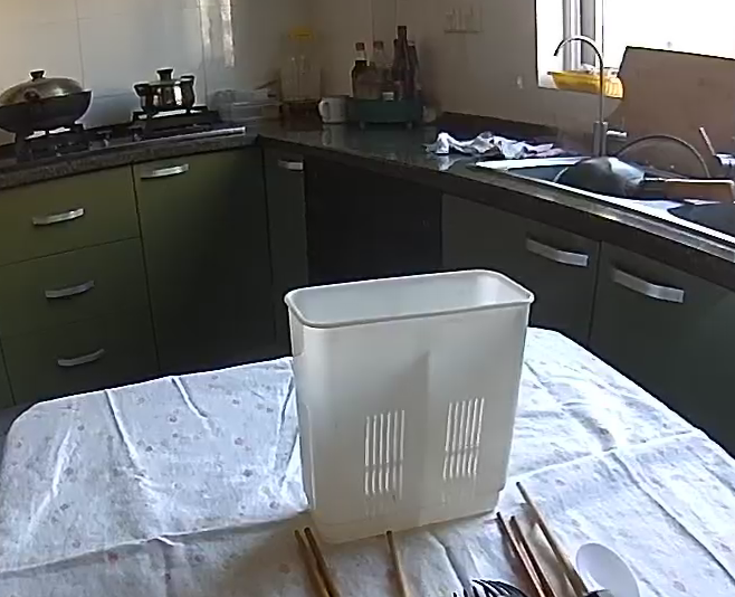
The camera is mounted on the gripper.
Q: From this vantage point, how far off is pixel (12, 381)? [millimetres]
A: 1849 mm.
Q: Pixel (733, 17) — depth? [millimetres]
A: 1343 mm.
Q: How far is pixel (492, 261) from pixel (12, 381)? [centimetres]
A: 145.0 cm.
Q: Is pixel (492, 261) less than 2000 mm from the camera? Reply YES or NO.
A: YES.
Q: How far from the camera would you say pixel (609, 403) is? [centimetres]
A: 61.5 cm.
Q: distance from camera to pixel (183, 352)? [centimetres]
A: 213.4 cm.
